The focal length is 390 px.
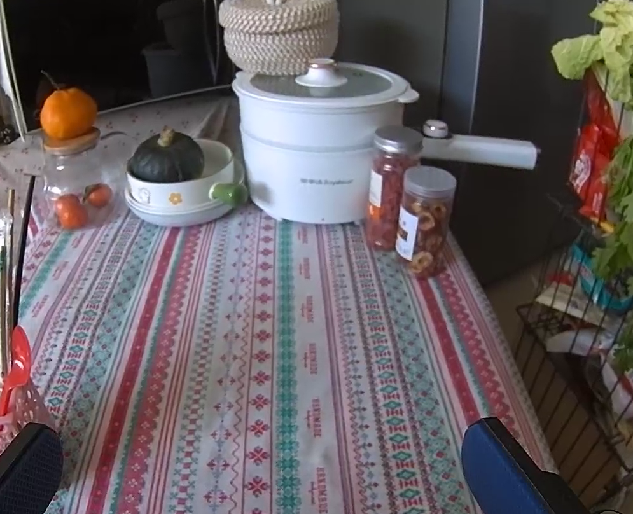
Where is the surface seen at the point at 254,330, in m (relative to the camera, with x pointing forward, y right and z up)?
(0.478, -0.064, -0.075)

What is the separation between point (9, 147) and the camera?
0.68m

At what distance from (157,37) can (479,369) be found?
2.252ft

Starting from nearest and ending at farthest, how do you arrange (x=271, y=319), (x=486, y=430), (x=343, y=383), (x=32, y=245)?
(x=486, y=430) < (x=343, y=383) < (x=271, y=319) < (x=32, y=245)

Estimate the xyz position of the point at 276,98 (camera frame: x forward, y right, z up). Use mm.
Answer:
(538, -45, 189)

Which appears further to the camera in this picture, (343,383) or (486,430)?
(343,383)

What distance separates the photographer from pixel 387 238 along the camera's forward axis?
58.7 cm

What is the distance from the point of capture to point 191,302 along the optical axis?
50.6cm

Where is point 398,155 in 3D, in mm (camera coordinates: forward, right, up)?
(530, 96, 117)

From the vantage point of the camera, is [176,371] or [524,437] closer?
[524,437]

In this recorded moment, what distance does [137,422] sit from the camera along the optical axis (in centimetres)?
37.1

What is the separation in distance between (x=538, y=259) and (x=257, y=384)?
95.8cm

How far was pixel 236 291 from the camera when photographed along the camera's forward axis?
52.7 centimetres

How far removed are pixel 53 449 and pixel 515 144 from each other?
69.2 centimetres

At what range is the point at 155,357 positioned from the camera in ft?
1.44

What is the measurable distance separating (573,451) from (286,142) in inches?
22.25

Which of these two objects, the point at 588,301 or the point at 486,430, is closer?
the point at 486,430

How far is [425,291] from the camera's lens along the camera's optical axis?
21.19 inches

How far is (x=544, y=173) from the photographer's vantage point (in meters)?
0.94

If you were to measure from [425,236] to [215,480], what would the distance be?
0.34 metres

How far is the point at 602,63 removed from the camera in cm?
39.3

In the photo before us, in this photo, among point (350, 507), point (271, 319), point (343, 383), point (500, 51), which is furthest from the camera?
point (500, 51)

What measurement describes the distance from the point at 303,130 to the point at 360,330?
243 mm
